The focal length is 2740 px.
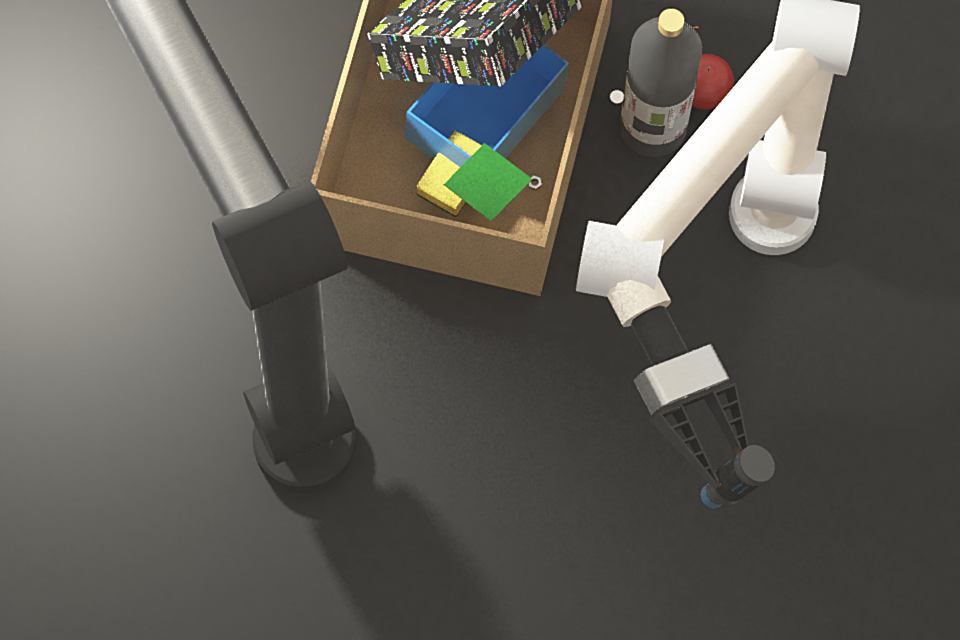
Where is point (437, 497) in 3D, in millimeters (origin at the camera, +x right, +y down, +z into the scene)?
(-53, 221, 3413)

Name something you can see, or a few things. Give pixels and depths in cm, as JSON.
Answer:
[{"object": "bottle", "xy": [660, 84], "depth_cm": 336.9}]

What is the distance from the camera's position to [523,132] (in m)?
3.539

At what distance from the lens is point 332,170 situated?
3.494 meters

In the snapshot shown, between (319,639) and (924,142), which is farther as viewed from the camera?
(924,142)

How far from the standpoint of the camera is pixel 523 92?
11.734ft

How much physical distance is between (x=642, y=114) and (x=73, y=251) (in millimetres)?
751

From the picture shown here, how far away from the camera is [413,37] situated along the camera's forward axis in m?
3.371

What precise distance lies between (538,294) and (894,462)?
0.498 metres

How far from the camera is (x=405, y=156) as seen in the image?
3569mm

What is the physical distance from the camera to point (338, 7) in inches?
143.54

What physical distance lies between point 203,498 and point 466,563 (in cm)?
33.8

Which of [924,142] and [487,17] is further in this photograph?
[924,142]

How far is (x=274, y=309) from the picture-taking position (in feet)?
9.237

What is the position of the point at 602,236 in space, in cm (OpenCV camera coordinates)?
(14.6, -10.0, 326.8)

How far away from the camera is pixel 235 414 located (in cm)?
344.8

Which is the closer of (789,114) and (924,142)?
(789,114)

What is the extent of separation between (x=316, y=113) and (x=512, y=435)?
51.1cm
